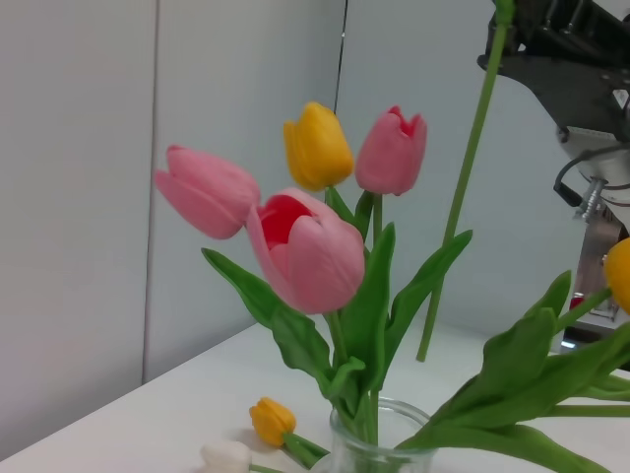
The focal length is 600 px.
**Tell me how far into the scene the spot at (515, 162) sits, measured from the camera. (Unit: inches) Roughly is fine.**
Roughly 37 in.

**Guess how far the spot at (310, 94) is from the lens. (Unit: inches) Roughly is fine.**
Roughly 38 in.

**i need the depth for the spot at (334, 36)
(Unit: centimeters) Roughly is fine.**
Roughly 101 cm.

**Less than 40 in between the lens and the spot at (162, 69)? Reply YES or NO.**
YES.

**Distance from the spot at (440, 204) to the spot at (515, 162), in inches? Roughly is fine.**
Roughly 5 in.

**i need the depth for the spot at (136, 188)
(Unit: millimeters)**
Roughly 639 mm.

